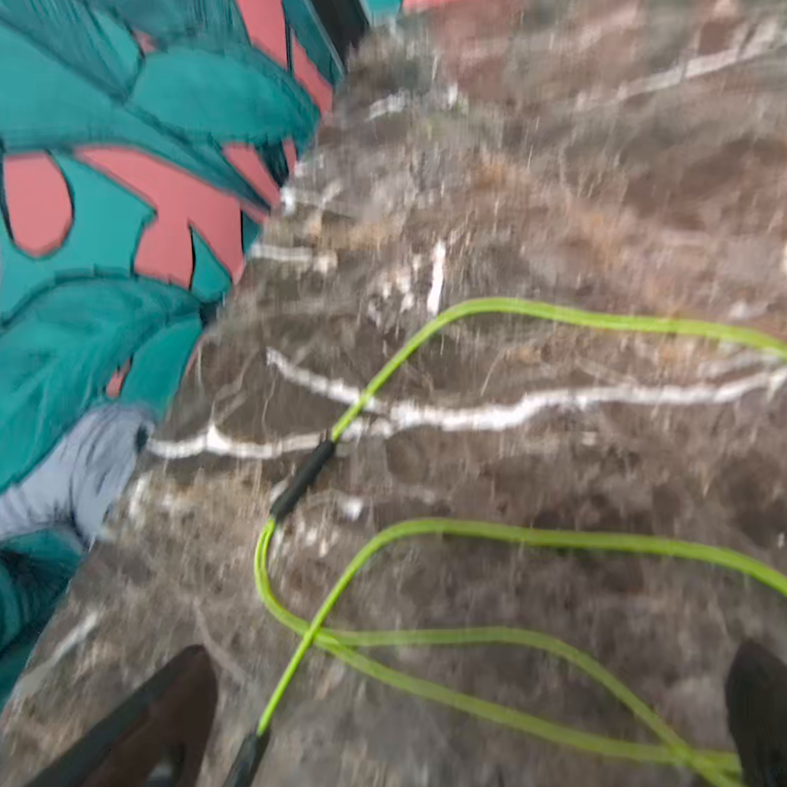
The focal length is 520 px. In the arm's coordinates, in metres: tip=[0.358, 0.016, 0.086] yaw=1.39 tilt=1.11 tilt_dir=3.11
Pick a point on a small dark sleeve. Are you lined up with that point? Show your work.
Small dark sleeve: pixel (304, 477)
Spot straight below the gripper: (541, 706)
Gap right in the image ~ -0.095 m
Gap up in the image ~ 0.080 m
Image right, in the arm's axes = (cos(yaw), sin(yaw)) = (cos(1.39), sin(1.39)) = (0.180, 0.984)
Image up, in the arm's axes = (-sin(yaw), cos(yaw)) = (-0.984, 0.180)
Move = gap right * image right + gap up * image up = -0.095 * (0.180, 0.984) + 0.080 * (-0.984, 0.180) = (-0.096, -0.079) m
Goal = tip + move = (0.358, 0.016) + (-0.096, -0.079) = (0.262, -0.063) m
Length of the move = sqrt((-0.096)**2 + (-0.079)**2) = 0.124 m
Lined up (within 0.02 m)? 0.124 >= 0.02, so no
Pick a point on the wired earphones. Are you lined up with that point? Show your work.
Wired earphones: pixel (623, 321)
Spot straight below the gripper: (541, 706)
Gap right in the image ~ 0.044 m
Gap up in the image ~ 0.122 m
Image right, in the arm's axes = (cos(yaw), sin(yaw)) = (cos(1.39), sin(1.39)) = (0.180, 0.984)
Image up, in the arm's axes = (-sin(yaw), cos(yaw)) = (-0.984, 0.180)
Move = gap right * image right + gap up * image up = 0.044 * (0.180, 0.984) + 0.122 * (-0.984, 0.180) = (-0.112, 0.065) m
Goal = tip + move = (0.358, 0.016) + (-0.112, 0.065) = (0.246, 0.081) m
Length of the move = sqrt((-0.112)**2 + 0.065**2) = 0.129 m
Lined up (within 0.02 m)? 0.129 >= 0.02, so no
